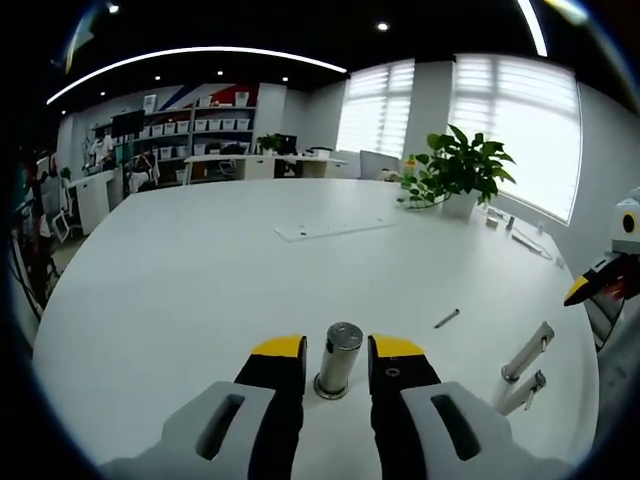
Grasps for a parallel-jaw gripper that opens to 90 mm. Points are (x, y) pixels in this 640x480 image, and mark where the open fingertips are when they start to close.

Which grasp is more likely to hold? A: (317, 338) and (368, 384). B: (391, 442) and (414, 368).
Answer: A

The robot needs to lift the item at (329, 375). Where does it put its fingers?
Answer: [[314, 348], [358, 382]]

